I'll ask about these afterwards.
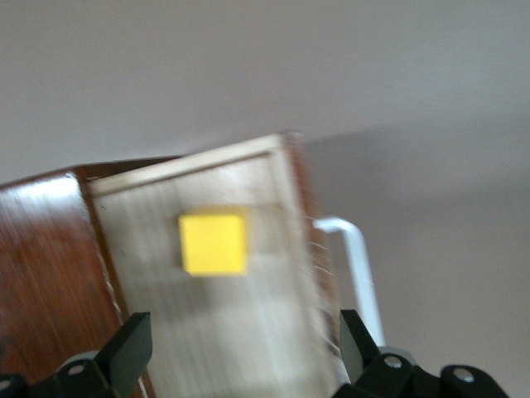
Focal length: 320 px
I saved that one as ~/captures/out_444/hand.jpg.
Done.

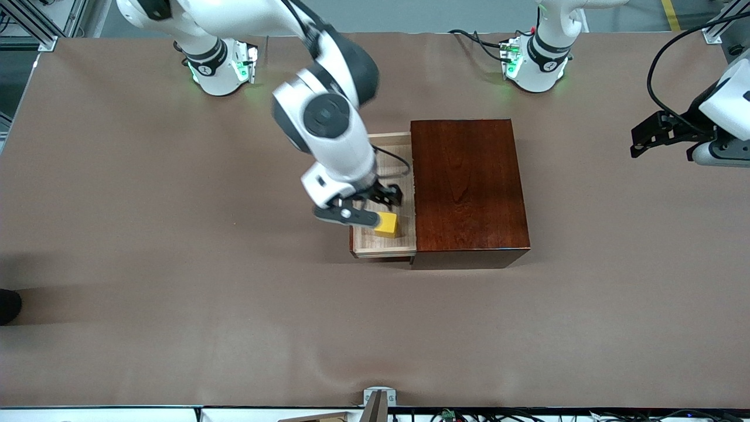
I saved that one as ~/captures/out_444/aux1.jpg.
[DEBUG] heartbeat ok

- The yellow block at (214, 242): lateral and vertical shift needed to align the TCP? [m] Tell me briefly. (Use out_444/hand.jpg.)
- Roughly 0.026 meters to the left and 0.023 meters up.
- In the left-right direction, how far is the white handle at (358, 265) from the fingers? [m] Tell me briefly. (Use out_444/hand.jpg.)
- Roughly 0.093 meters to the right for the white handle at (358, 265).
